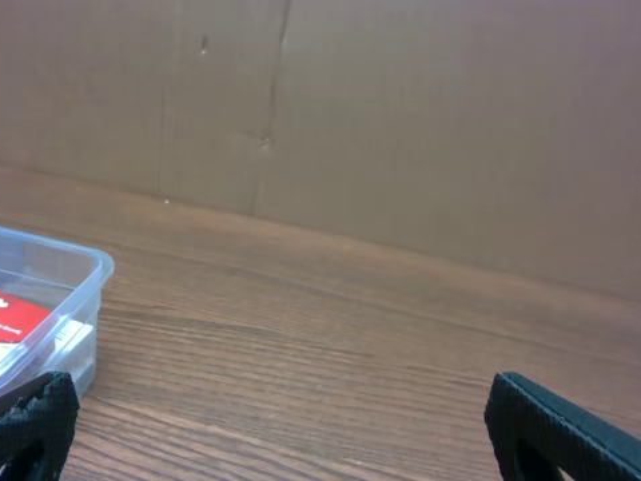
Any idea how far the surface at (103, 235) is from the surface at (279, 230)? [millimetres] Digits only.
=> 236
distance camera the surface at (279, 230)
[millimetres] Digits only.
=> 620
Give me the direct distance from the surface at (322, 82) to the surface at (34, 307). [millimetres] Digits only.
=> 438
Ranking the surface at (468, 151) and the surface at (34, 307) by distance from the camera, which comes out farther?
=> surface at (468, 151)
